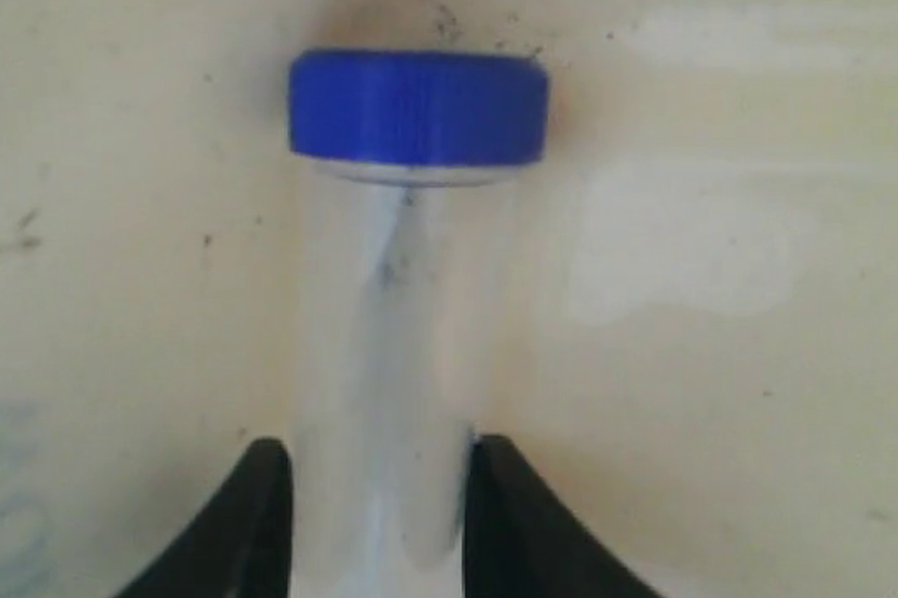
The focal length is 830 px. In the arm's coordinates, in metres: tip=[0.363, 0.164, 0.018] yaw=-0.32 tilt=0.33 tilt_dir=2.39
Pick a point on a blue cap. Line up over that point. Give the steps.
Blue cap: at (418, 107)
Going straight down, the gripper lands at: (387, 485)
Gap right in the picture ≈ 0.008 m
Gap up in the picture ≈ 0.056 m
Picture right, in the arm's axes = (cos(yaw), sin(yaw)) = (cos(-0.32), sin(-0.32)) = (0.949, -0.315)
Picture up, in the arm's axes = (-sin(yaw), cos(yaw)) = (0.315, 0.949)
Move = gap right · picture right + gap up · picture up = 0.008 · (0.949, -0.315) + 0.056 · (0.315, 0.949) = (0.025, 0.051) m
Goal = tip + move = (0.363, 0.164) + (0.025, 0.051) = (0.388, 0.215) m
Distance to move = √(0.025² + 0.051²) = 0.057 m
Lined up before moving (within 0.02 m)? 0.057 ≥ 0.02, so no
